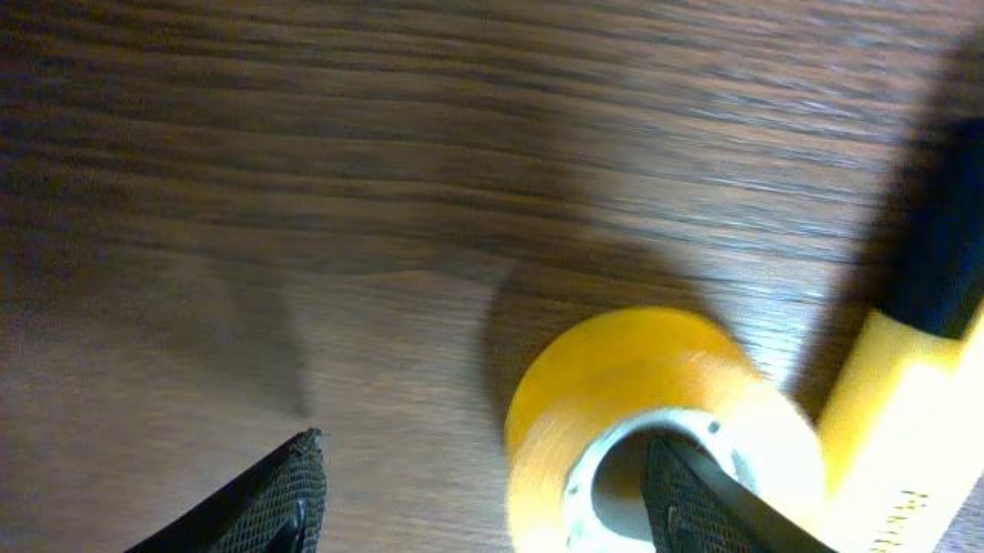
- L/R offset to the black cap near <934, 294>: right: 0.073 meters
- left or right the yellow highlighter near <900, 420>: right
